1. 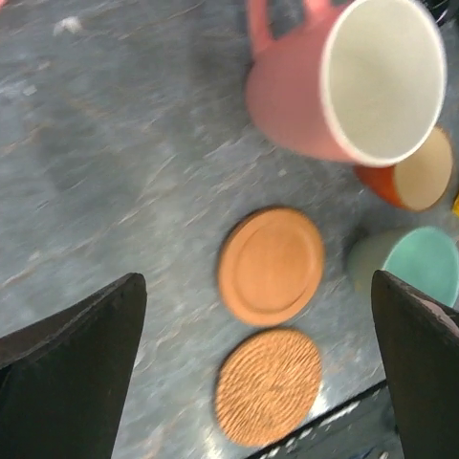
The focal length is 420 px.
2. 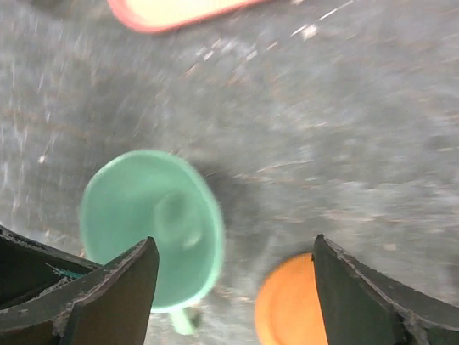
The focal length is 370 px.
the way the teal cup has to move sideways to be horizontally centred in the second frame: right.
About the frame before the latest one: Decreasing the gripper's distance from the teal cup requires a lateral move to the right.
